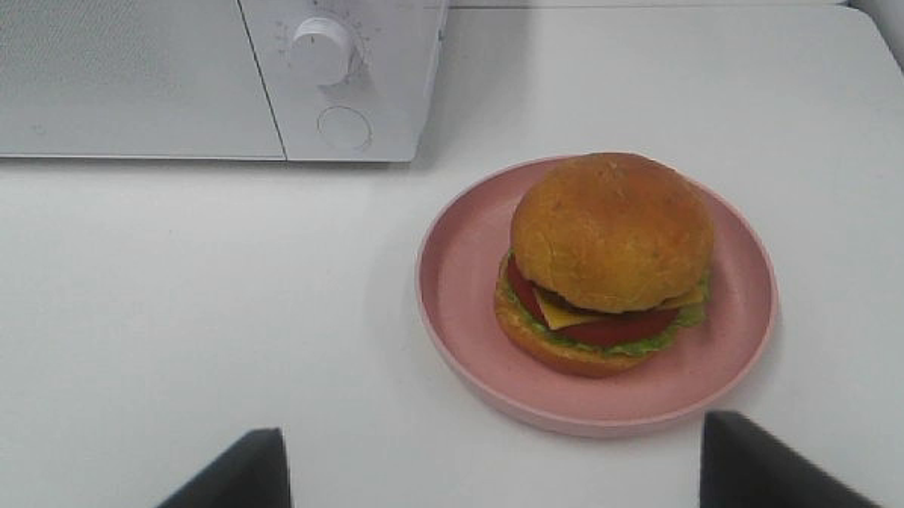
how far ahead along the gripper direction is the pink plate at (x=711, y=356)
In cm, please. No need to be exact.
~28 cm
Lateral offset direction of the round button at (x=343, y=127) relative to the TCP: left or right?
left
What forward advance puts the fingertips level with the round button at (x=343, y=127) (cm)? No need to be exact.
~42 cm
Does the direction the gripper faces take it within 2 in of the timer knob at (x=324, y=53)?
no
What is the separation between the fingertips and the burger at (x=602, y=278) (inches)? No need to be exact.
~10 in
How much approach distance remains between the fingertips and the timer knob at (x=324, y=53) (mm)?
~370 mm
